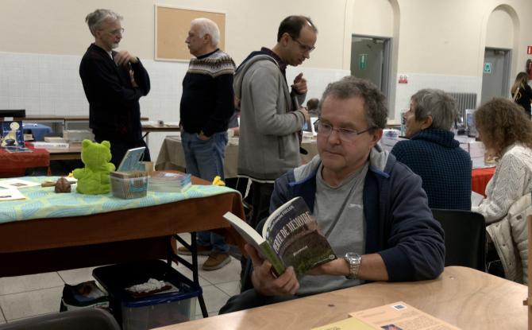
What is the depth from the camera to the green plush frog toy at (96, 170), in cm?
242.6
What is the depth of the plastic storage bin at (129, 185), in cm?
237.1
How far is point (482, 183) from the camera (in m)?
3.90
